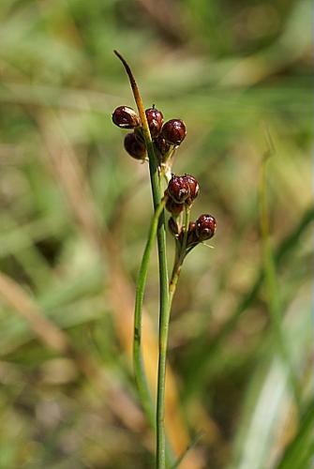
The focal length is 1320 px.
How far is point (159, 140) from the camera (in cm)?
12.8
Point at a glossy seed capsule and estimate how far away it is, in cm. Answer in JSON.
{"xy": [178, 189], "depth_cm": 12.6}
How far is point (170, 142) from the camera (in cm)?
12.7
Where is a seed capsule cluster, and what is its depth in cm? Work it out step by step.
Pixel: (176, 183)
Endpoints: (127, 106), (202, 241)
Apparent size = sqrt((202 - 127)^2 + (241 - 106)^2) = 154 px
True size ≈ 1.5 cm
Depth = focal length * true size / apparent size = 1320 * 1.5 / 154 = 12.9 cm
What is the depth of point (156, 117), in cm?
12.9
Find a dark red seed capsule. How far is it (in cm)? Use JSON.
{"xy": [154, 121], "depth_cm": 12.9}
